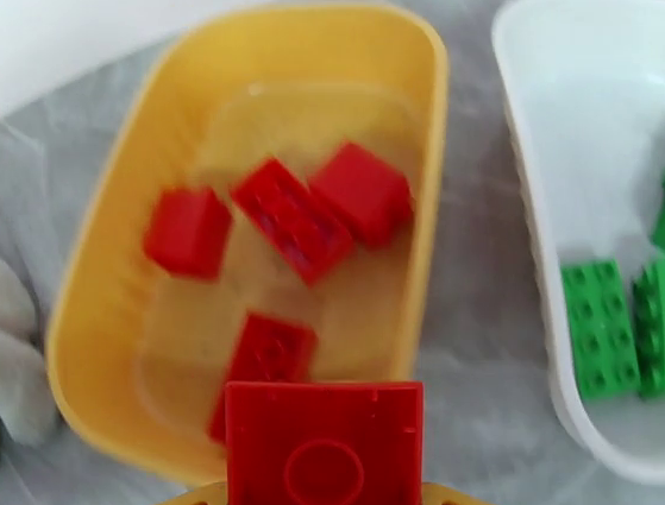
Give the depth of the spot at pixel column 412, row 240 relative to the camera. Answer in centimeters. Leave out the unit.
25.2
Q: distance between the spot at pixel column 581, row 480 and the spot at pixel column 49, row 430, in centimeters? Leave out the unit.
28.8
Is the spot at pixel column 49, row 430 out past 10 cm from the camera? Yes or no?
yes
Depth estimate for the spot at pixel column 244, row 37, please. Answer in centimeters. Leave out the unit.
27.4
